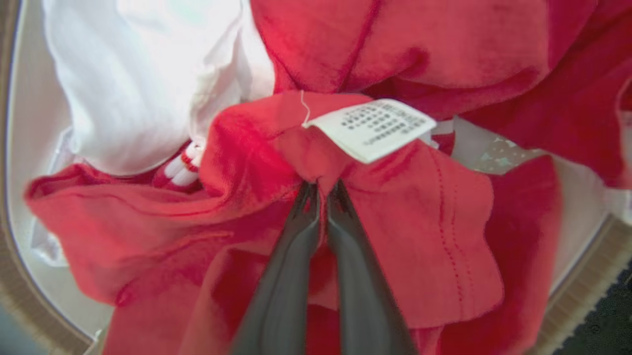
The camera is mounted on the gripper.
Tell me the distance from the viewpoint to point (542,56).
Roughly 0.091 metres.

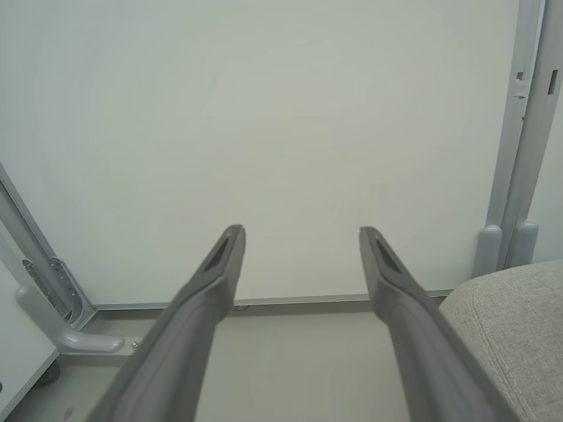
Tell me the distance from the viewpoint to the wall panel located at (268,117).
Roughly 0.476 metres.

